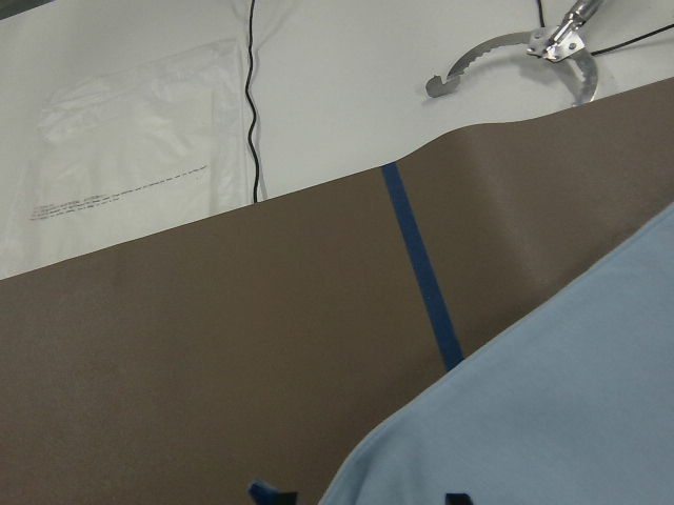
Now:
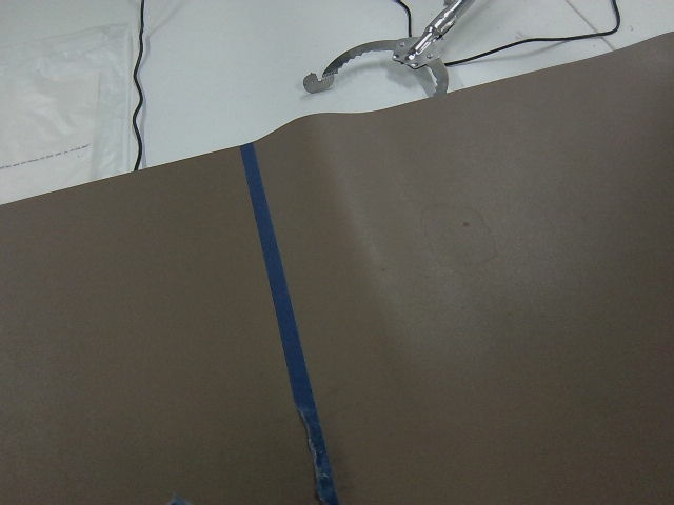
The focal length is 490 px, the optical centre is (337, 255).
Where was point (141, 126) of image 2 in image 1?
[257, 144]
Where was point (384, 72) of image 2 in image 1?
[516, 67]
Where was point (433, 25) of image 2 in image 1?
[574, 11]
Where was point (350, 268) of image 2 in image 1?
[530, 313]
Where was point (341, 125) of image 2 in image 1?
[497, 137]
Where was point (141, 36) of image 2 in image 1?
[250, 49]
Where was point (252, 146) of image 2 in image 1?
[394, 167]
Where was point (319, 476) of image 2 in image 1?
out of view
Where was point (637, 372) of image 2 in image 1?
out of view
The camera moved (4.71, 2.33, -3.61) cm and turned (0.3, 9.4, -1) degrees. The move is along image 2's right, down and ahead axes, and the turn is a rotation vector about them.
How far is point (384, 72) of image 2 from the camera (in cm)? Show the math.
Match in image 1: (516, 67)
Lens distortion: small
Without the rotation = (516, 67) rotated by (-0.3, -9.4, 1) degrees = (432, 81)
Shift in x = 432 - 384 = 48 px
Pixels from centre = 432 - 337 = 95 px
Depth = (focal length × move right - pixels from centre × move ahead) / shift = (490 × 4.71 - 95 × (-3.61)) / 48 = (2307.9 - (-342.95)) / 48 = 2650.85 / 48 = 55.2 cm
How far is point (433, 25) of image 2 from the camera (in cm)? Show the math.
Match in image 1: (574, 11)
Lens distortion: small
Without the rotation = (574, 11) rotated by (-0.3, -9.4, 1) degrees = (485, 32)
Shift in x = 485 - 433 = 52 px
Pixels from centre = 485 - 337 = 148 px
Depth = (focal length × move right - pixels from centre × move ahead) / shift = (490 × 4.71 - 148 × (-3.61)) / 52 = (2307.9 - (-534.28)) / 52 = 2842.18 / 52 = 54.7 cm
